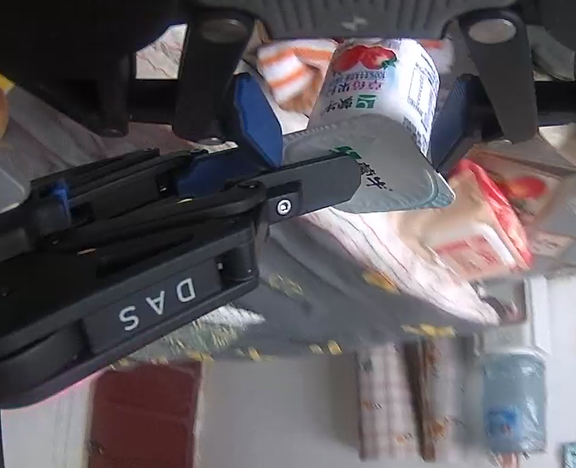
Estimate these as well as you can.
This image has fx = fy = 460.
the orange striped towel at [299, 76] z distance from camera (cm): 31
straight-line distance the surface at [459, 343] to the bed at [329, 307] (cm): 131
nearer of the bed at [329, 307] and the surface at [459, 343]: bed at [329, 307]
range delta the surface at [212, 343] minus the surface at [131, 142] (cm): 38
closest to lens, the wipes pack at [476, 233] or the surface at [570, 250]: wipes pack at [476, 233]
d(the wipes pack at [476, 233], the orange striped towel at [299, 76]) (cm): 23
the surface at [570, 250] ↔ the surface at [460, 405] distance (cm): 136
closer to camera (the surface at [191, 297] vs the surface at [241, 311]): surface at [191, 297]
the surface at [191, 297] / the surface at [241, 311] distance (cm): 64
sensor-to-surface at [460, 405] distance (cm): 166
